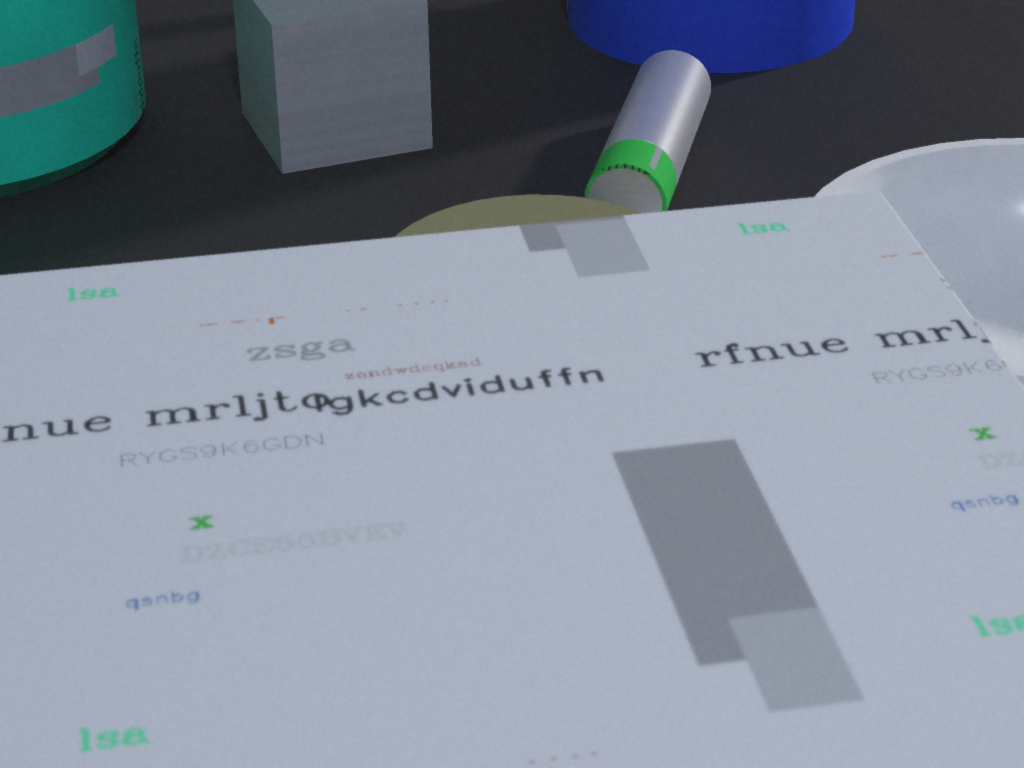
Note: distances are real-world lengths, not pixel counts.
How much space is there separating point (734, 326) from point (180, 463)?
0.087 meters

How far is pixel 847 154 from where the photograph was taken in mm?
528

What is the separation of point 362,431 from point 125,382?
0.038 metres

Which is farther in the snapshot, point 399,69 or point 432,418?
point 399,69

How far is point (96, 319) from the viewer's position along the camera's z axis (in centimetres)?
34.1

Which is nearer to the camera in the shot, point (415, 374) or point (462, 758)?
point (462, 758)

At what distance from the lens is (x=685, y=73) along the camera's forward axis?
0.528 meters

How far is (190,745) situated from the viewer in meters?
0.256

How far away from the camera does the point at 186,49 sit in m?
0.588

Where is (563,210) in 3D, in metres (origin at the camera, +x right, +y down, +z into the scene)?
(0.011, -0.036, 0.462)

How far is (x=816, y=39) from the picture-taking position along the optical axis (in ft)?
1.888

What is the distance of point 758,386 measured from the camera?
0.321 m

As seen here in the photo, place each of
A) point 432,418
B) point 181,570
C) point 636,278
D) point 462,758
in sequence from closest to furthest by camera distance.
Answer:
point 462,758 → point 181,570 → point 432,418 → point 636,278

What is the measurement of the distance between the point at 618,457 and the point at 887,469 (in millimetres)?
36

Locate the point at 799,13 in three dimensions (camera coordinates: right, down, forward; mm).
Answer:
(73, -94, 568)

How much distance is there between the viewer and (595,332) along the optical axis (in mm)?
335
